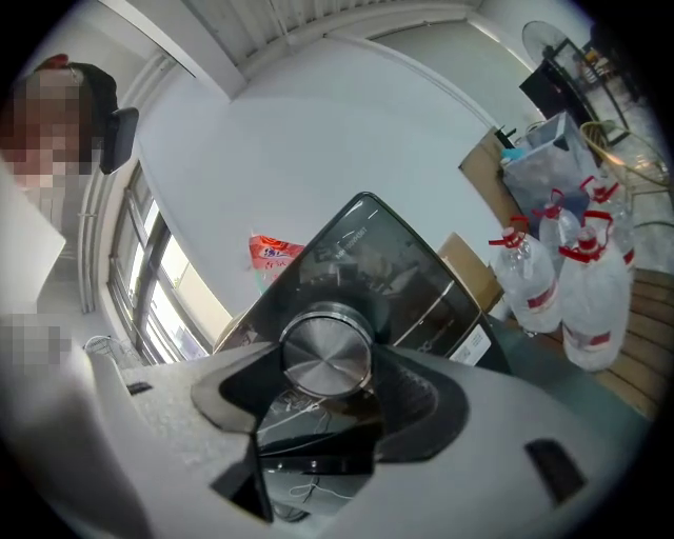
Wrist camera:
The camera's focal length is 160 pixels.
<question>Estimate the camera's range to point (x=242, y=237). (in centimeters)</question>
<answer>90.8</answer>
<question>How much distance separates the camera from the round silver dial at (x=326, y=353), in centimeters?</question>
<answer>8.7</answer>
<question>Find the depth of point (x=206, y=366). (in centimeters)</question>
<answer>5.2</answer>
<question>What depth would a depth sensor at the camera report for point (x=420, y=267), in centimeters?</question>
<answer>10.4</answer>
<question>How much deeper does point (x=209, y=176) sit in the image than point (x=387, y=352), in centimeters?</question>
<answer>80.9</answer>
<question>In this image, which is closer: point (x=449, y=234) or point (x=395, y=237)?</question>
<answer>point (x=395, y=237)</answer>
